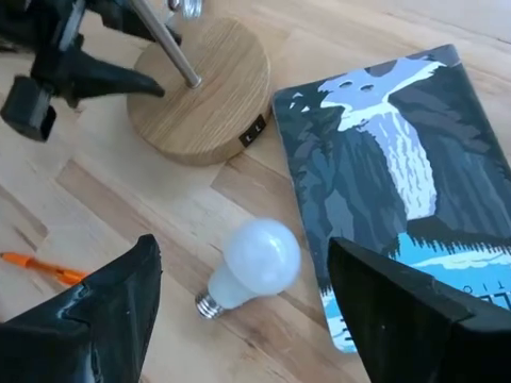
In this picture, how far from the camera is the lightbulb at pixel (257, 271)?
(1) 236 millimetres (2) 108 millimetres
(1) 236 millimetres
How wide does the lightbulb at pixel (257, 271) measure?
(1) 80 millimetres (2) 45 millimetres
(2) 45 millimetres
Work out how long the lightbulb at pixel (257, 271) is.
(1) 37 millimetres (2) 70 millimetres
(2) 70 millimetres
